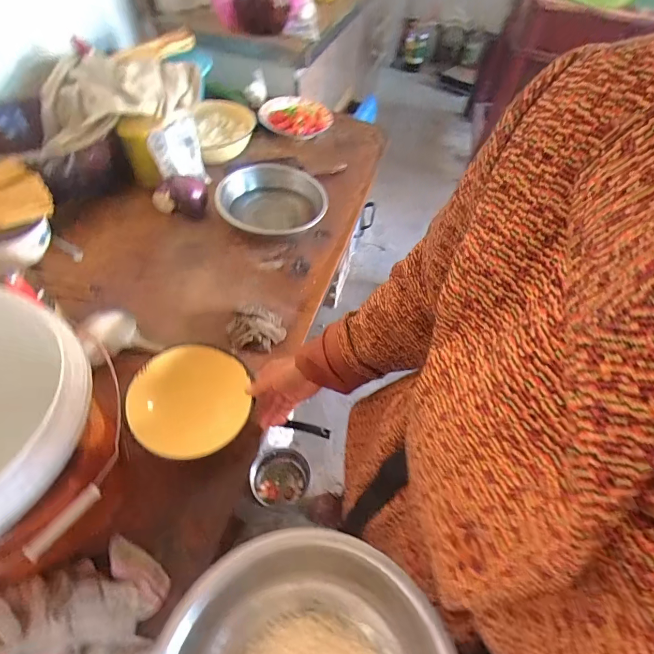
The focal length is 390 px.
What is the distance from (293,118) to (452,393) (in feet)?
3.493

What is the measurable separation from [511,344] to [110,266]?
79.4 cm

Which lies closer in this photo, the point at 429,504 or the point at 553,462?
the point at 553,462

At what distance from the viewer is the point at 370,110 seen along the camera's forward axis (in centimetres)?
194.7

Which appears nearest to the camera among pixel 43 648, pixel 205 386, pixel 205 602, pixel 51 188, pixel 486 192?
pixel 486 192

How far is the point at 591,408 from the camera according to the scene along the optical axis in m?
0.139

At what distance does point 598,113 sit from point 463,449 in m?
0.187

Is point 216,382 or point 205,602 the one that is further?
point 216,382

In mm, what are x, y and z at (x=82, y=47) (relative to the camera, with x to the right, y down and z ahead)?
(-597, -682, 957)

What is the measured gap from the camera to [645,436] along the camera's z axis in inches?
5.06

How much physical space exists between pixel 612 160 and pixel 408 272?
0.856 ft

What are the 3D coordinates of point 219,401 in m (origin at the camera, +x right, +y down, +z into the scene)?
(-0.154, 0.107, 0.563)

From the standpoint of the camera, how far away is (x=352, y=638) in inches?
12.17

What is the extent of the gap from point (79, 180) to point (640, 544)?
0.957m

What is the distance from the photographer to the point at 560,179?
0.668ft

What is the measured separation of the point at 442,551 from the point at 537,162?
235mm

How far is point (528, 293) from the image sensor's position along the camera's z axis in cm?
22.0

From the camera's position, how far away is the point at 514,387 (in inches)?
7.73

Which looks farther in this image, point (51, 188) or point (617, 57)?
point (51, 188)

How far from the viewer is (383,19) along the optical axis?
87.94 inches

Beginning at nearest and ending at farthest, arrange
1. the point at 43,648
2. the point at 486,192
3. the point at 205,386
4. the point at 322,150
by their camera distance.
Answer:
the point at 486,192
the point at 43,648
the point at 205,386
the point at 322,150

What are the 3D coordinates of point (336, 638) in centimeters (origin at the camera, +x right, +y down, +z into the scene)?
(0.8, 24.5, 30.8)

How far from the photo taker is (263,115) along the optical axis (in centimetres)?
110.6
